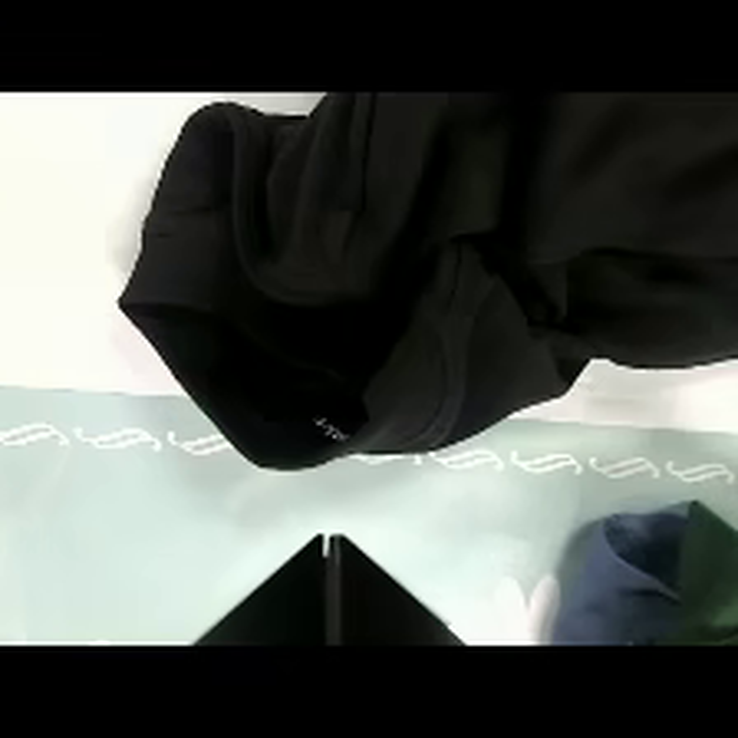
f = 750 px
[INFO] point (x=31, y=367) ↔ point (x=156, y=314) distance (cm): 8.5
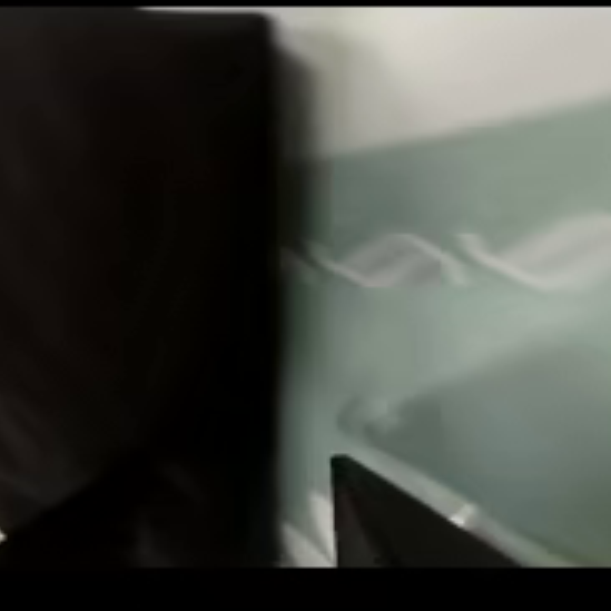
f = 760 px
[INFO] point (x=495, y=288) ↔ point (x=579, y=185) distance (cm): 2.3
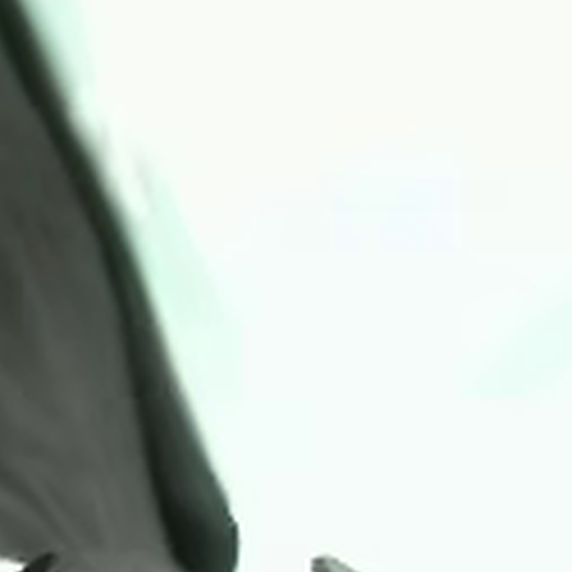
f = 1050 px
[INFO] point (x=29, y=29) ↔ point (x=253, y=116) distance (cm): 3.9
